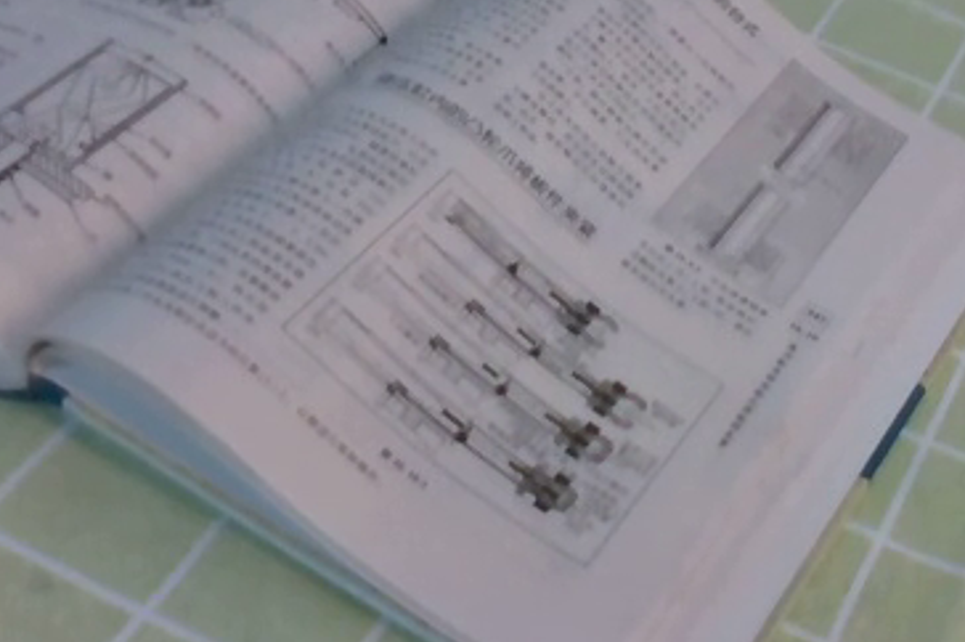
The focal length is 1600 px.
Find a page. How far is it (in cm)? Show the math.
Location: (560, 330)
Endpoints: (316, 117), (853, 478)
Size in the image = √((853 - 316)² + (478 - 117)²) = 647 px
True size ≈ 17.7 cm
Distance = focal length · true size / size in the image = 1600 · 17.7 / 647 = 43.8 cm
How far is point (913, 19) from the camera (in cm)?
57.2
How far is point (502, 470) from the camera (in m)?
0.401
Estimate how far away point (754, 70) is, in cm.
51.3
